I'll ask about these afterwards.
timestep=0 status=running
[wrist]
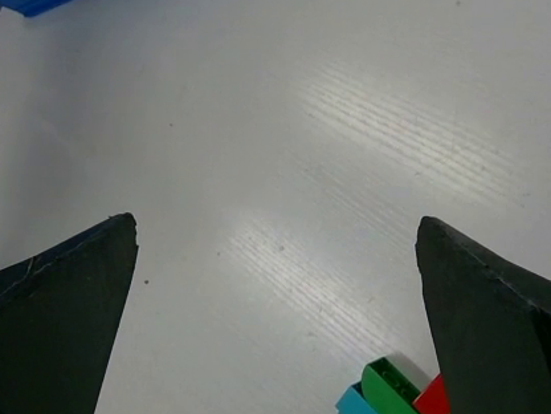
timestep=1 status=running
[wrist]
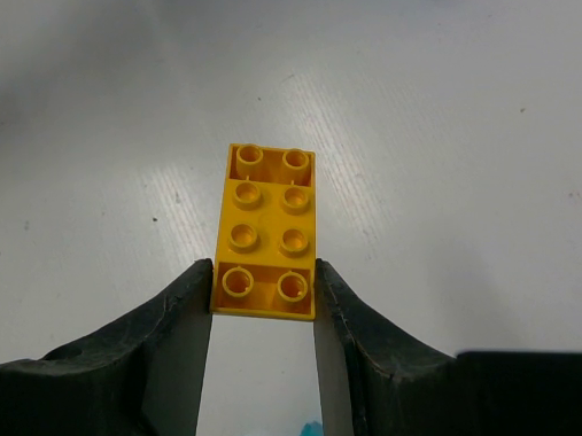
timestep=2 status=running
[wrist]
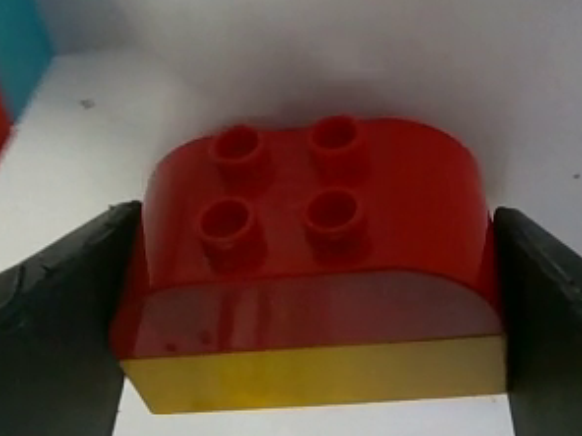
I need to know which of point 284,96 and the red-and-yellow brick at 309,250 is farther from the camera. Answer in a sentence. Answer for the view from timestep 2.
I think point 284,96.
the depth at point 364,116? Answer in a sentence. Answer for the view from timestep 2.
The depth is 13.6 cm.
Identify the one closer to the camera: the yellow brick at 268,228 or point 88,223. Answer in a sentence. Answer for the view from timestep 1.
The yellow brick at 268,228 sits closer.
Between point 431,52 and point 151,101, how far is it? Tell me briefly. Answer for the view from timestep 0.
Best guess: 28.1 cm.
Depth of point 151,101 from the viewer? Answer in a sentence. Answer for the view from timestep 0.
Point 151,101 sits about 51.9 cm away.
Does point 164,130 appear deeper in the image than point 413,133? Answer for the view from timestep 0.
yes
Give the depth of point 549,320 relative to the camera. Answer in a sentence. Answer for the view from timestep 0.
Its depth is about 7.7 cm.
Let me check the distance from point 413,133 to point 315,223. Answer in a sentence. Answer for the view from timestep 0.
I get 10.2 cm.
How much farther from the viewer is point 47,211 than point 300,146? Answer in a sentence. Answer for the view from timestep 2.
It's 3.4 cm farther away.
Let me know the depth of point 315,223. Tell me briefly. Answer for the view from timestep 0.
Roughly 40.9 cm from the viewpoint.
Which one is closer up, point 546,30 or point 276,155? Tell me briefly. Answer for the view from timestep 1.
Should be point 276,155.
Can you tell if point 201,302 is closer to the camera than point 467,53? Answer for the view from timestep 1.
yes
